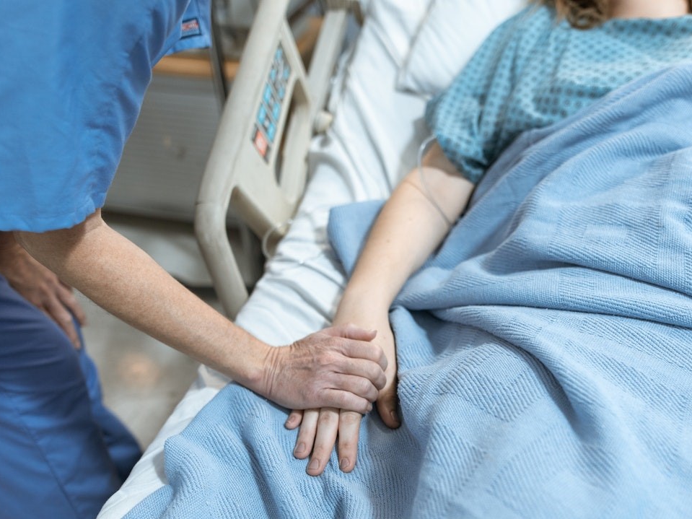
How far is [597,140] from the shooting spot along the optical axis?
1.02 m

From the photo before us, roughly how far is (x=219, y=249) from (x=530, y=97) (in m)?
0.65

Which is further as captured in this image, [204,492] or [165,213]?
[165,213]

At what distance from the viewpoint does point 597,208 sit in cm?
90

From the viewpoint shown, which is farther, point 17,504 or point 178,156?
point 178,156

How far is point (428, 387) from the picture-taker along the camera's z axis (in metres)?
0.77

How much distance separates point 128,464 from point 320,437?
28.0 inches

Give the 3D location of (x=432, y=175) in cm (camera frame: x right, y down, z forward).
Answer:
(17, -16, 123)

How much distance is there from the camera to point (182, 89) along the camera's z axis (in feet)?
6.22

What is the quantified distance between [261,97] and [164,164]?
1018 mm

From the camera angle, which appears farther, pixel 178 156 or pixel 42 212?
pixel 178 156

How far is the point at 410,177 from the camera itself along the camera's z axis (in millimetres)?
1224

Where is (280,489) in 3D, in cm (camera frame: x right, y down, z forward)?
(-8, 27, 76)

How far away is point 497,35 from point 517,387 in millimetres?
943

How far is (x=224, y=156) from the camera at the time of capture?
1059 mm

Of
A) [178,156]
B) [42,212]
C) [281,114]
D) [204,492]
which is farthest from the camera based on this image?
[178,156]

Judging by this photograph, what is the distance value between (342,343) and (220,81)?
0.93 metres

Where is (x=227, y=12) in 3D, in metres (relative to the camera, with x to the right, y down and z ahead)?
(-0.38, -0.80, 2.05)

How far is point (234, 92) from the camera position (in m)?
1.12

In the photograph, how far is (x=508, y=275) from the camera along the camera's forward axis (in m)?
0.89

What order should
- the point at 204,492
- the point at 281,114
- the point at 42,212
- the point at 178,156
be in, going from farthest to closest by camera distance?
1. the point at 178,156
2. the point at 281,114
3. the point at 204,492
4. the point at 42,212

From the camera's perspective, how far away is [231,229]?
89.3 inches

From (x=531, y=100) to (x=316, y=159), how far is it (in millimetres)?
503
